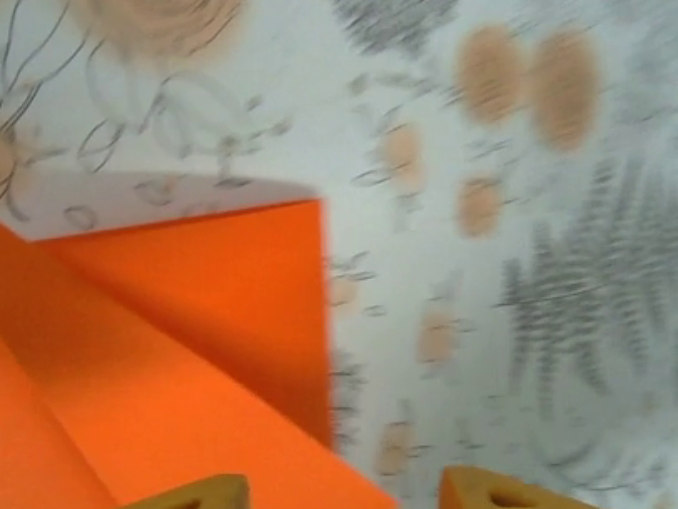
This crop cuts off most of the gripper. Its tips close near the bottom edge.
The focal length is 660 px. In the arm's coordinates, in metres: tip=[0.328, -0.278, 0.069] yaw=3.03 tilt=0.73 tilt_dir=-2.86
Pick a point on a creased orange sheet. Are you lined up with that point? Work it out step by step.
Creased orange sheet: pixel (34, 406)
Going straight down, the gripper lands at: (164, 385)
Error right in the picture ≈ -0.025 m
Error up in the picture ≈ 0.001 m
Picture right, in the arm's axes = (cos(yaw), sin(yaw)) = (cos(3.03), sin(3.03)) = (-0.994, 0.111)
Picture up, in the arm's axes = (-sin(yaw), cos(yaw)) = (-0.111, -0.994)
Move = error right · picture right + error up · picture up = -0.025 · (-0.994, 0.111) + 0.001 · (-0.111, -0.994) = (0.025, -0.004) m
Goal = tip + move = (0.328, -0.278) + (0.025, -0.004) = (0.353, -0.282) m
Distance to move = √(0.025² + (-0.004)²) = 0.025 m
Lined up (within 0.02 m)? 0.025 ≥ 0.02, so no
